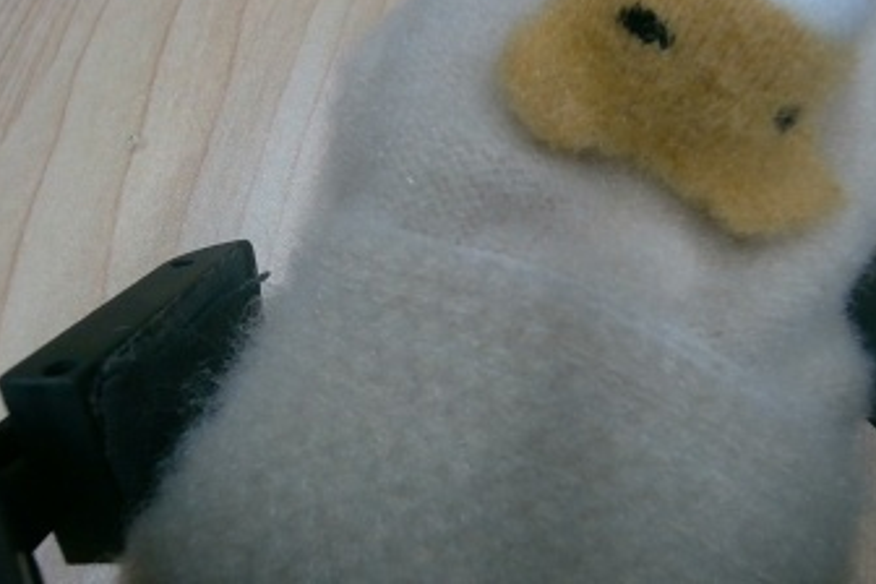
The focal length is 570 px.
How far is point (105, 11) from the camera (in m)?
0.121
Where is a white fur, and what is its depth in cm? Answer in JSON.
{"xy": [543, 397], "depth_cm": 5.3}
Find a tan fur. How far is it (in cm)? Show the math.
Pixel: (673, 108)
Edges: (542, 11), (814, 142)
Size in the image = √((814 − 542)² + (142 − 11)²) = 302 px
True size ≈ 3.3 cm
Distance from the camera = focal length × true size ÷ size in the image = 570 × 3.3 ÷ 302 = 6.2 cm
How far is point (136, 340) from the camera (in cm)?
6.1
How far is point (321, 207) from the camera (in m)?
0.106
